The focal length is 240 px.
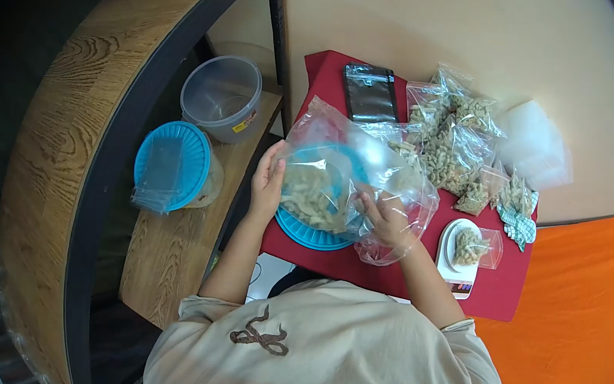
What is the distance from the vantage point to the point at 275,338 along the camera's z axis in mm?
204

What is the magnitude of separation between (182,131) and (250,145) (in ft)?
0.777

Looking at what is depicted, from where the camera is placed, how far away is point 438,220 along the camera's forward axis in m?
0.468

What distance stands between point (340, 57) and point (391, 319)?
21.56 inches

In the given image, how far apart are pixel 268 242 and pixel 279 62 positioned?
48.7cm

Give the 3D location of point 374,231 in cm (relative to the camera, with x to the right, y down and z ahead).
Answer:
(10.5, 6.0, 35.5)

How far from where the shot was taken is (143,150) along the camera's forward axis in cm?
47.8

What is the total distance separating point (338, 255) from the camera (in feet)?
1.466

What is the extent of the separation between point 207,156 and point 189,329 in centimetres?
37.5

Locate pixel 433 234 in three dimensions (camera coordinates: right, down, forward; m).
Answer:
(0.274, 0.089, 0.457)

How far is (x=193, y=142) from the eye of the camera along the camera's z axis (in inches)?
19.42

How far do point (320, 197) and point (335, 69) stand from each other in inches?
11.89

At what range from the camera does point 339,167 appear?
39.7 centimetres

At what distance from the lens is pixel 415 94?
17.57 inches

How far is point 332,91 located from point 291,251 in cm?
34.9

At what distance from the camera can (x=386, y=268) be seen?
1.503 ft

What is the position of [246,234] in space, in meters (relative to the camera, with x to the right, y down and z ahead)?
(-0.098, 0.069, 0.376)

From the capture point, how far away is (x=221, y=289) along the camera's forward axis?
35.9cm
